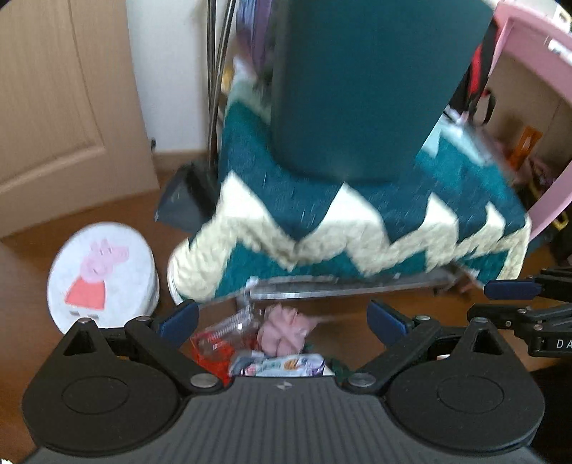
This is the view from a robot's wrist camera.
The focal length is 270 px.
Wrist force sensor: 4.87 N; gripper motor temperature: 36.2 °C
Depth estimate for the dark teal bin near (358, 89), please. Use millimetres. Don't use digits.
Two hundred twenty-eight millimetres
How far does the wooden floor near (358, 314) lie from the point of view of this shot (millimetres)? Don't use digits.
Six hundred sixty-five millimetres
What distance separates the crumpled pink tissue near (282, 327) from the camera (millimetres)? Don't use digits.
Five hundred thirty millimetres
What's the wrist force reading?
4.87 N
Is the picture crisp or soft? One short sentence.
The picture is rather soft, with little fine detail.
How far does the camera sit from the pink cartoon pig near (100, 275) (millimetres)? Don't use digits.
Four hundred fifty-six millimetres
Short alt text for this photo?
Robot gripper facing clutter on a bedroom-like floor
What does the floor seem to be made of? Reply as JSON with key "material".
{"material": "wood"}
